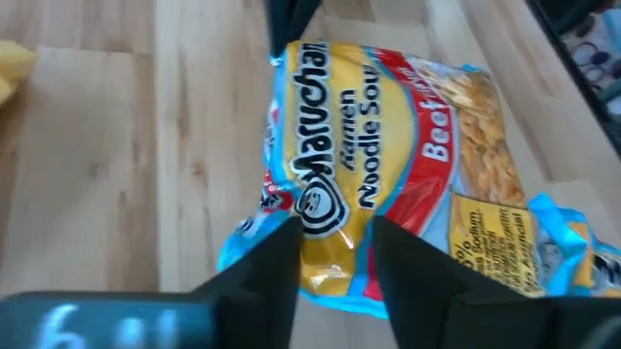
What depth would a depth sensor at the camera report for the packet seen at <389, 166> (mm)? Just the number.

106

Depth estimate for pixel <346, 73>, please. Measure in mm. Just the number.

121

